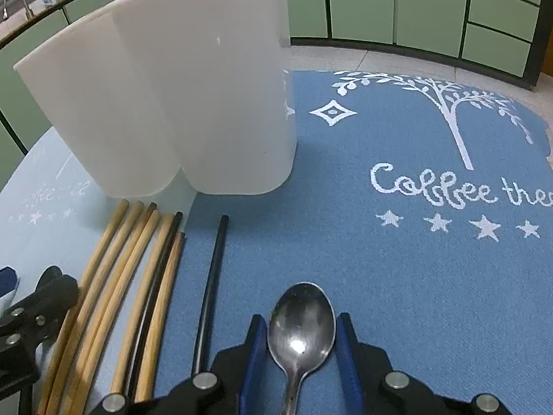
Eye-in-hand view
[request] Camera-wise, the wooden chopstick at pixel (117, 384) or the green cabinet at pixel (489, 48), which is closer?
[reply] The wooden chopstick
